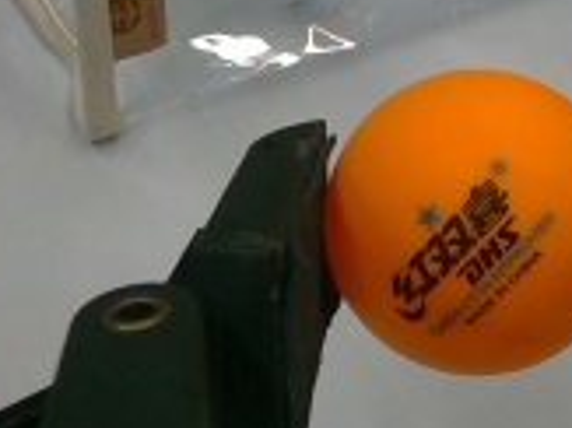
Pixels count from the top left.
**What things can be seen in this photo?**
An orange ball, a dark gripper jaw, clear plastic, and a pale strip with a brown piece beside it

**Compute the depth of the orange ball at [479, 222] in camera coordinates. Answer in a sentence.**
That's 7.1 centimeters.

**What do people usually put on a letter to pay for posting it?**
A postage stamp

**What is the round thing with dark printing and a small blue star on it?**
It is a table tennis ball.

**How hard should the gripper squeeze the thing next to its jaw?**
Gently, so it doesn't dent

